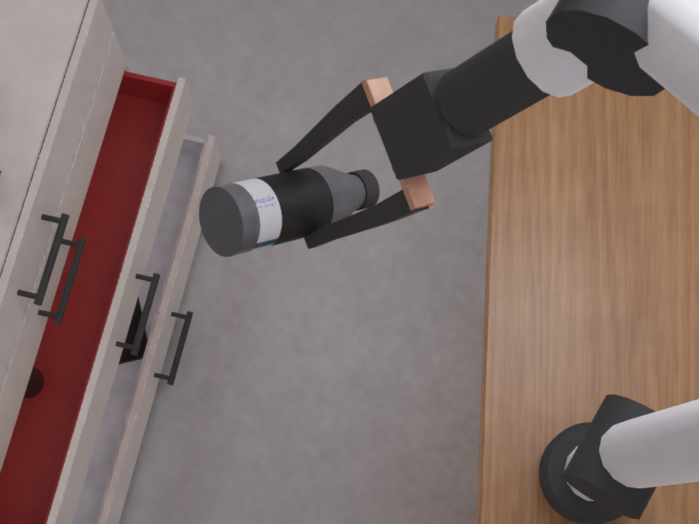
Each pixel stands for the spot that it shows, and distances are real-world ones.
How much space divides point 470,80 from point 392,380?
1.448 m

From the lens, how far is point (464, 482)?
2.108 metres

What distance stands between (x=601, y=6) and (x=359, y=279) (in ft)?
5.192

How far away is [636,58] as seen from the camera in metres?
0.645

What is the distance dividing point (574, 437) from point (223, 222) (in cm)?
47.8

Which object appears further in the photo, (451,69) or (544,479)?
(544,479)

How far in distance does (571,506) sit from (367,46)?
1.326 m

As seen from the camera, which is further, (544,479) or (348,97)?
(544,479)

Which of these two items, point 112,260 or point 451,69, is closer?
point 451,69

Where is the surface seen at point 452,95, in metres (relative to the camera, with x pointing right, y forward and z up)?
(0.062, 0.752, 0.100)

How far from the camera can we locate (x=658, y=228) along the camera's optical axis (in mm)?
1275

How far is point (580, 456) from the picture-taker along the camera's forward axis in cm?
103.7

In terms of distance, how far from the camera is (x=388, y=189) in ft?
7.369

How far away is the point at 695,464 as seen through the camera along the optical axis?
831mm

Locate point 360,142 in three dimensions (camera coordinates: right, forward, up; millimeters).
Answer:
(20, 2270, 217)

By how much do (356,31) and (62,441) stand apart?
945 mm

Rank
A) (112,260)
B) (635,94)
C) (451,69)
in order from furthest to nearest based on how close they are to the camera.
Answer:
(112,260) > (451,69) > (635,94)

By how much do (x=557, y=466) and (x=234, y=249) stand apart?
0.463m

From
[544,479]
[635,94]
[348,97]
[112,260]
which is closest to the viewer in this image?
[635,94]

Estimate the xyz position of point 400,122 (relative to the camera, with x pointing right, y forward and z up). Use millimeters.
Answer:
(32, 792, 88)

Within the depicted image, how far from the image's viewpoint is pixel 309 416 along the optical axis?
2137mm

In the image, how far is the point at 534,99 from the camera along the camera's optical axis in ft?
2.386

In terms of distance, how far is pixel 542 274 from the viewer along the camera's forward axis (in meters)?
1.261
